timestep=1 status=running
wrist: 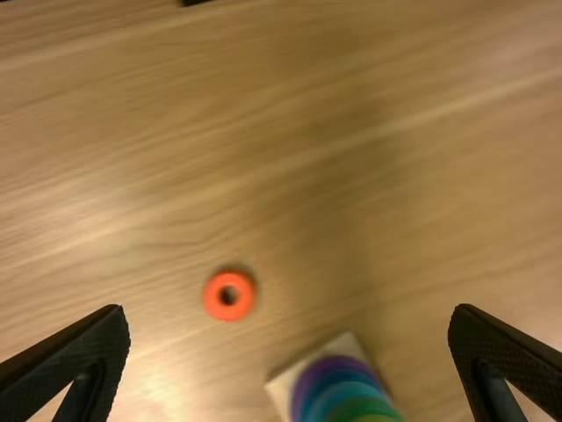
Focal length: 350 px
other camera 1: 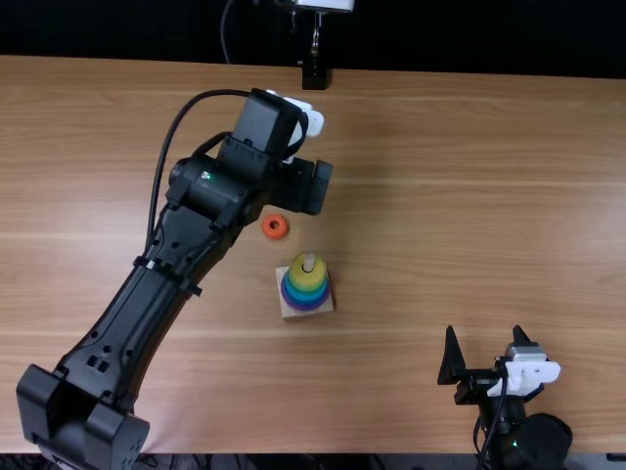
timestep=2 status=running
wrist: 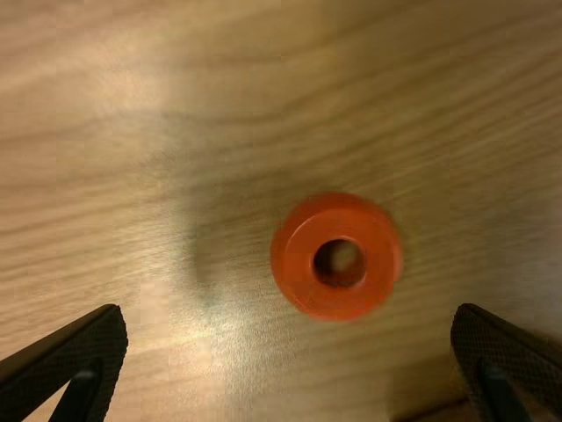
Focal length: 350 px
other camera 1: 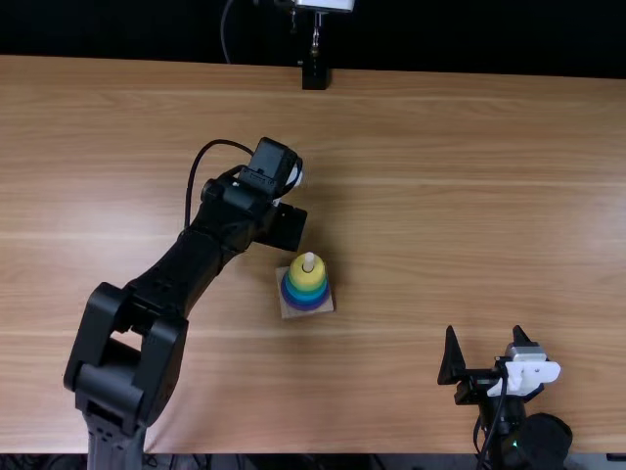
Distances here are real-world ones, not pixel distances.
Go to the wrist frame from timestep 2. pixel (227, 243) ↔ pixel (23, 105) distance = 8.6 cm
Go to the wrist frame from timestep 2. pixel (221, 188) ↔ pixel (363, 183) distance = 5.1 cm
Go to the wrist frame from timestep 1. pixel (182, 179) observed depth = 31.4 cm
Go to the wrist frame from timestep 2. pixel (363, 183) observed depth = 12.3 cm
